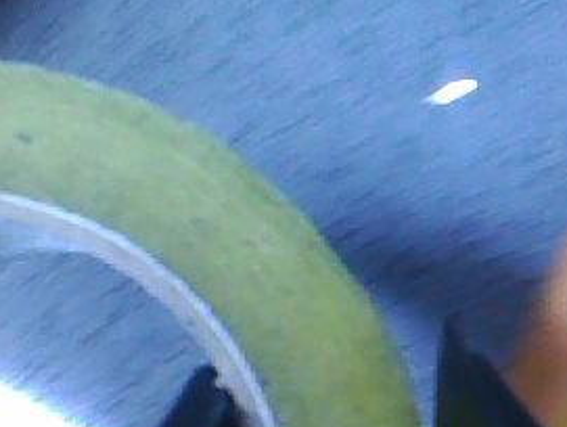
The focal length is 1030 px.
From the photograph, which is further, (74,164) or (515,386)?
(515,386)

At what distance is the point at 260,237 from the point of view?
0.102 metres

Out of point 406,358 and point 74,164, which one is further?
point 406,358

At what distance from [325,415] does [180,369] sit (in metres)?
0.161

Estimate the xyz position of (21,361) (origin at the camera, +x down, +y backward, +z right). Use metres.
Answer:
(0.036, -0.262, -0.065)

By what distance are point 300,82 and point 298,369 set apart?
181 millimetres

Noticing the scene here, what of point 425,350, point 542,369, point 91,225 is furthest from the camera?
point 425,350

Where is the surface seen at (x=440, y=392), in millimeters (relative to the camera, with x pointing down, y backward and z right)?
(19, -113, 17)

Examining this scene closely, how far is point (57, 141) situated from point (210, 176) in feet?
0.049

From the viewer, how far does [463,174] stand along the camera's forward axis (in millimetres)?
259

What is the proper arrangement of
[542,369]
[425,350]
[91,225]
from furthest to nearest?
[425,350], [542,369], [91,225]

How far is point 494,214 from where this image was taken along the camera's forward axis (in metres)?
0.255

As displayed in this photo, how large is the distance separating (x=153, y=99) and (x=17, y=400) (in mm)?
84

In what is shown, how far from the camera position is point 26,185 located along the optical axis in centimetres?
9.8

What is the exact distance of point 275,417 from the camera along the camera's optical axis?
3.90 inches

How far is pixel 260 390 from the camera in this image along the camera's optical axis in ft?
0.325

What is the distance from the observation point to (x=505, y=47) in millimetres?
267

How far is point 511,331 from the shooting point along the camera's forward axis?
24.6 centimetres

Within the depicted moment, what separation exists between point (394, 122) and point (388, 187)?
0.058 feet

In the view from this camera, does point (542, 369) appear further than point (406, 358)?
No

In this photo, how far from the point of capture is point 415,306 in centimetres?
25.2

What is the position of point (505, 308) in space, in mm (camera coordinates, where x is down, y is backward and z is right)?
(23, -248, 53)
